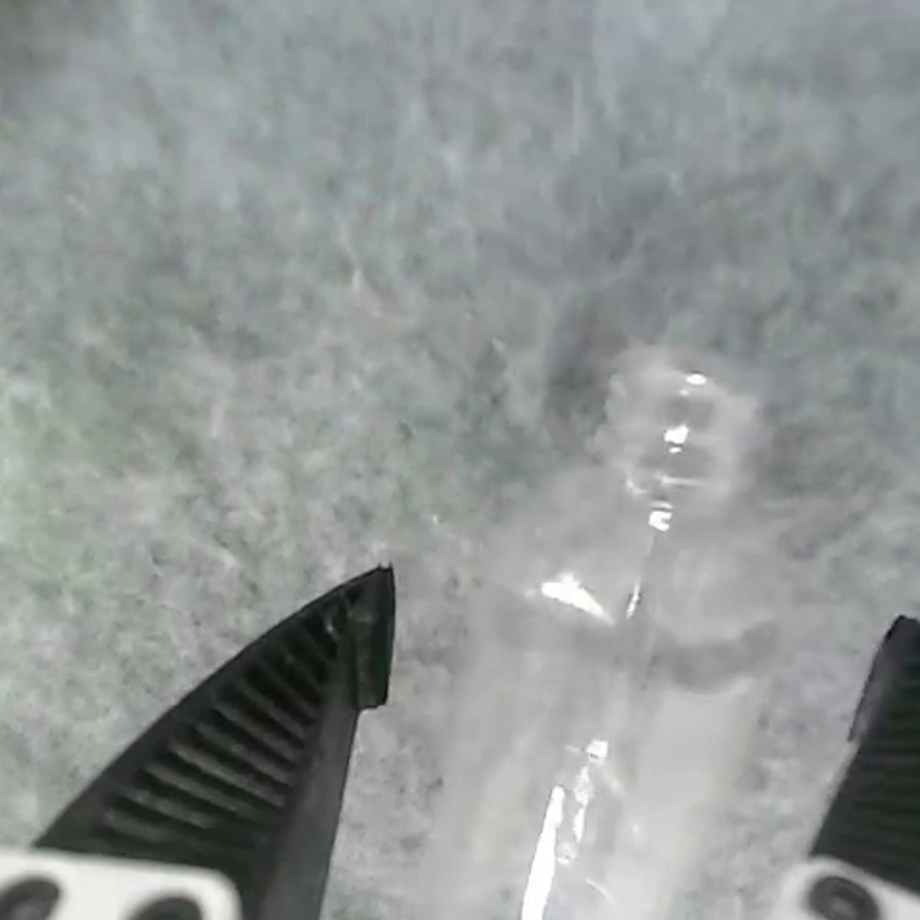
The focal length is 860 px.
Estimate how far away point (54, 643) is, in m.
0.152
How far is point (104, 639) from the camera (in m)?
0.151
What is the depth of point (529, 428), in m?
0.135
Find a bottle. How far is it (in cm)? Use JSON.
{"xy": [621, 631], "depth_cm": 14.7}
